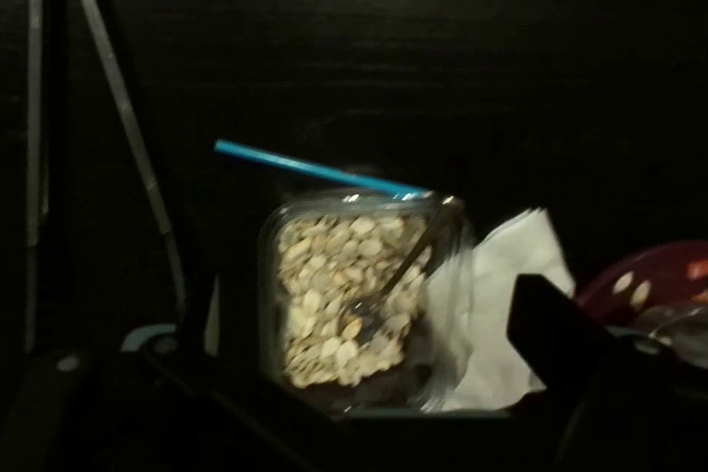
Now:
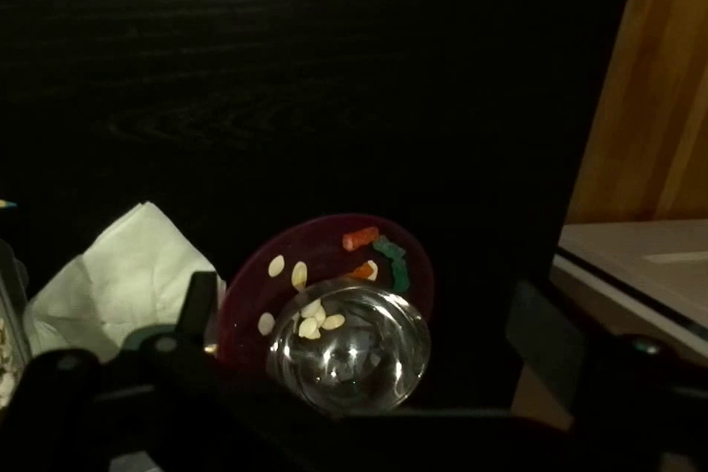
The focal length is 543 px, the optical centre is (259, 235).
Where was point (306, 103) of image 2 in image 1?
[690, 140]
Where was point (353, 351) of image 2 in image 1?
hidden
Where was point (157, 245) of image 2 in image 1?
[533, 249]
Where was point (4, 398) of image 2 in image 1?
[386, 360]
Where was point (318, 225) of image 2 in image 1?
[671, 250]
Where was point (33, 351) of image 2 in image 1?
[431, 322]
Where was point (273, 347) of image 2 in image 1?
hidden
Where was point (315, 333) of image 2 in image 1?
hidden
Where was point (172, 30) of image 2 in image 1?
[600, 71]
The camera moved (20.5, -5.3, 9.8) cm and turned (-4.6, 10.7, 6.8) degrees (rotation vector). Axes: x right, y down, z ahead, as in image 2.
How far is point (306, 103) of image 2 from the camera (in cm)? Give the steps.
Same point in image 1: (690, 140)
Lens distortion: small
Without the rotation = (690, 140) rotated by (4.6, -10.7, -6.8) degrees = (536, 68)
Parallax in x = 536 − 306 = 230 px
Pixels from centre = 536 − 259 = 277 px
Depth = (focal length × move right − pixels from centre × move ahead) / parallax = (543 × 20.5 − 277 × 9.8) / 230 = (11131.5 − 2714.6) / 230 = 8416.9 / 230 = 36.6 cm
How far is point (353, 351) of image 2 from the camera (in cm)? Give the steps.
Same point in image 1: hidden, so can't triangulate
Estimated depth ≈ 43.2 cm
